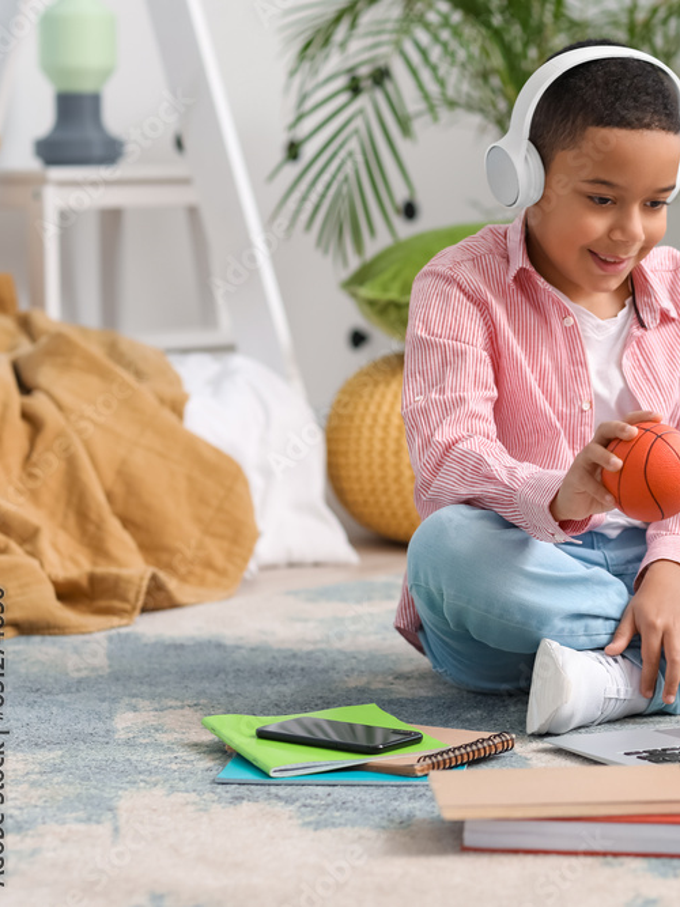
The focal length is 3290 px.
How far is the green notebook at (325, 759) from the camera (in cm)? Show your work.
Edges: (203, 720), (446, 746)
Actual size across the view ≈ 22.5 cm
Size in the image = √((446 − 203)² + (746 − 720)²) = 244 px
Depth = focal length × actual size / size in the image = 3290 × 22.5 / 244 = 303.4 cm
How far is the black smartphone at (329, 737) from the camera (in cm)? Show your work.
Edges: (263, 725), (410, 745)
Actual size across the view ≈ 13.7 cm
Size in the image = √((410 − 263)² + (745 − 725)²) = 148 px
Depth = focal length × actual size / size in the image = 3290 × 13.7 / 148 = 304.5 cm
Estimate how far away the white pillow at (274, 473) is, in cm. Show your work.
Edges: (222, 353), (310, 563)
Actual size across the view ≈ 29.1 cm
Size in the image = √((310 − 222)² + (563 − 353)²) = 228 px
Depth = focal length × actual size / size in the image = 3290 × 29.1 / 228 = 419.9 cm
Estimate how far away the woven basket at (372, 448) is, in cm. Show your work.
Edges: (381, 356), (401, 542)
Actual size across the view ≈ 24.8 cm
Size in the image = √((401 − 381)² + (542 − 356)²) = 187 px
Depth = focal length × actual size / size in the image = 3290 × 24.8 / 187 = 436.3 cm
